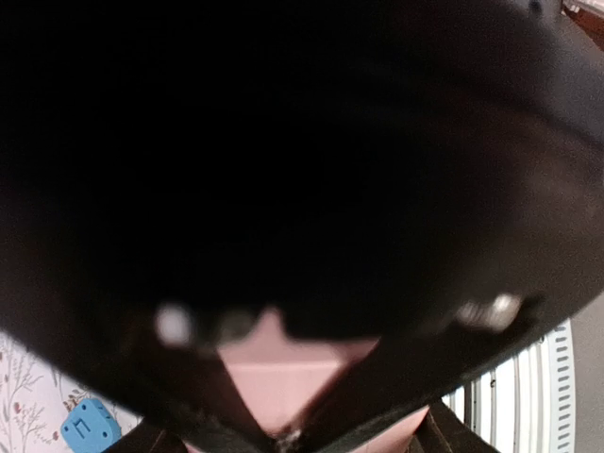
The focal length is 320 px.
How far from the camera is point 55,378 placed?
26.1 cm

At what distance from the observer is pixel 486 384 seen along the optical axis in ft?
0.81

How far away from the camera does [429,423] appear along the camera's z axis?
0.211 feet

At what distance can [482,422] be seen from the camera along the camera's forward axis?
23.3 centimetres

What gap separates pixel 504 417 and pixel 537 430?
0.161ft

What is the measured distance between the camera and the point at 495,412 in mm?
234

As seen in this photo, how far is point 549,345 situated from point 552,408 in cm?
6.9

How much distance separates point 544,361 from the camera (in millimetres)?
248

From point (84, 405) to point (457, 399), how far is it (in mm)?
372

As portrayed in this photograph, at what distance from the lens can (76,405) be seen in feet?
0.82

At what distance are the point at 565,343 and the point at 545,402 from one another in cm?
6.9

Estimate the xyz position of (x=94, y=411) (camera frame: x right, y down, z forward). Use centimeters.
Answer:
(-20.2, 18.8, 23.6)

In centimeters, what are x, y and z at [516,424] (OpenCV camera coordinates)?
(21.6, 20.1, 22.5)

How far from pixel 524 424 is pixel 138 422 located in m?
0.39

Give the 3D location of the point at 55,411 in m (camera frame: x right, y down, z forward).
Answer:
(-0.273, 0.212, 0.245)

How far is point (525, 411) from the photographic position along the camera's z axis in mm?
229

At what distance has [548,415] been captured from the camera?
22.2cm
